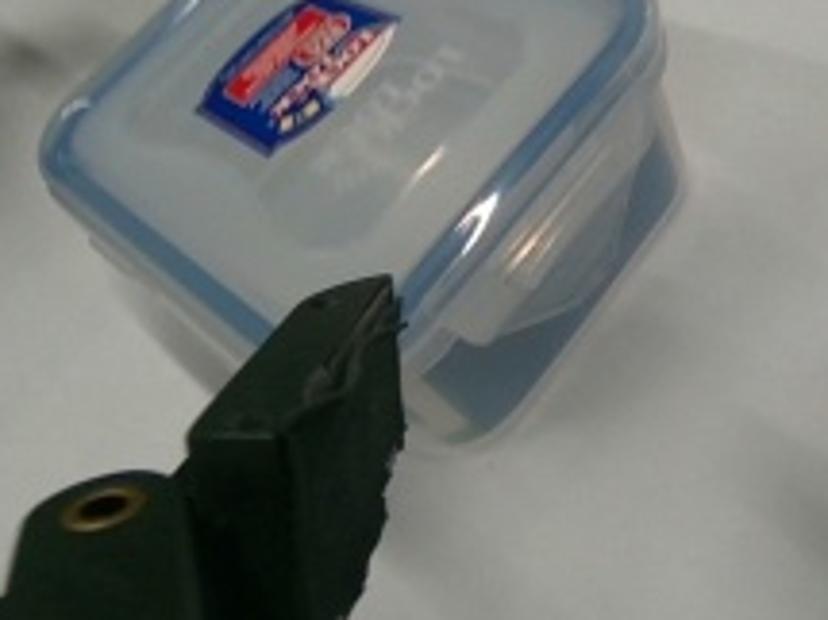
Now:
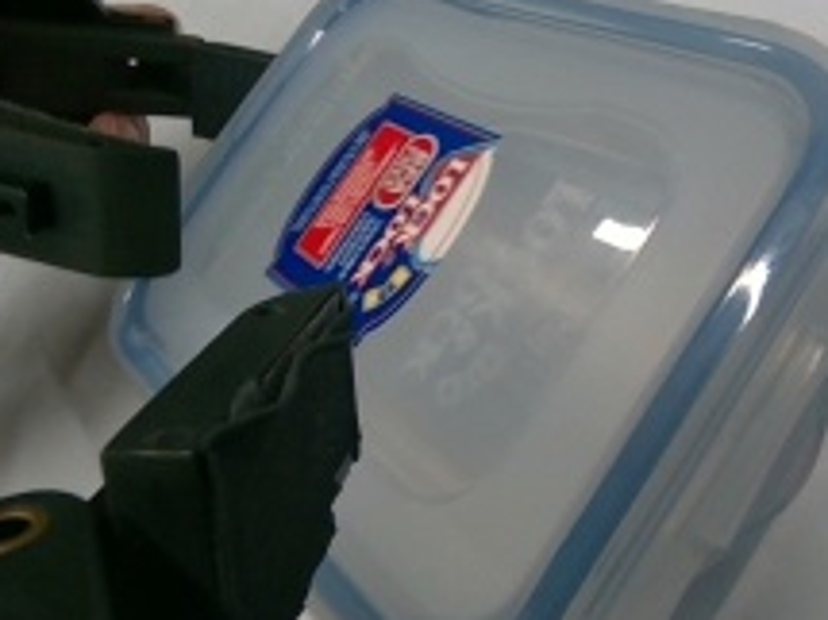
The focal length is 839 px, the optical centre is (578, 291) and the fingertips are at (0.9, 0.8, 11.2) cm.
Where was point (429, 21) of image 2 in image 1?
out of view
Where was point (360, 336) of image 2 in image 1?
[275, 150]
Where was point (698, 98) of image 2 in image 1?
out of view
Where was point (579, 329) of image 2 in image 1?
[442, 141]
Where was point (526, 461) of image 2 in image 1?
[400, 223]
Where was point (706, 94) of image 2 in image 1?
out of view
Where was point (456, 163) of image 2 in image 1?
[364, 35]
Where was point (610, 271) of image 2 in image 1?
[470, 105]
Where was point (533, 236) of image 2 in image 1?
[419, 82]
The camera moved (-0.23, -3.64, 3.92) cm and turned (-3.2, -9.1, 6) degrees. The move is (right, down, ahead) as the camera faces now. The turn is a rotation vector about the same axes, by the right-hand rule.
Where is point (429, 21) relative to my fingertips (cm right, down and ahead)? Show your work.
In image 1: out of view, so can't triangulate
Estimated depth ≈ 14.5 cm
Right of the camera = (x − centre x) × depth / focal length = (429 − 578) × 14.5 / 839 = -2.6 cm
Down from the camera = (y − centre y) × depth / focal length = (21 − 291) × 14.5 / 839 = -4.7 cm
Offset = (right, down, depth) − fingertips = (-2.6, -4.7, 14.5) − (0.9, 0.8, 11.2) = (-3.5, -5.5, 3.3) cm
Would closing now pinch that exact spot? no
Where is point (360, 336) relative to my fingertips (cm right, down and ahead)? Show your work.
In image 1: (275, 150)
Lens distortion: small
With the camera's turn undone = (275, 150) rotated by (3.2, 9.1, -6) degrees = (401, 133)
Disparity in y = 133 − 336 = -203 px
Pixels from centre = 133 − 291 = -158 px
Depth = (focal length × move down − pixels from centre × move ahead) / disparity = (839 × (-3.64) − (-158) × 3.92) / (-203) = (-3053.96 − (-619.36)) / (-203) = -2434.6 / (-203) = 12.0 cm
Right of the camera = (x − centre x) × depth / focal length = (360 − 578) × 12.0 / 839 = -3.1 cm
Down from the camera = (y − centre y) × depth / focal length = (336 − 291) × 12.0 / 839 = 0.6 cm
Offset = (right, down, depth) − fingertips = (-3.1, 0.6, 12.0) − (0.9, 0.8, 11.2) = (-4.0, -0.2, 0.8) cm
Would closing now pinch that exact spot? maybe
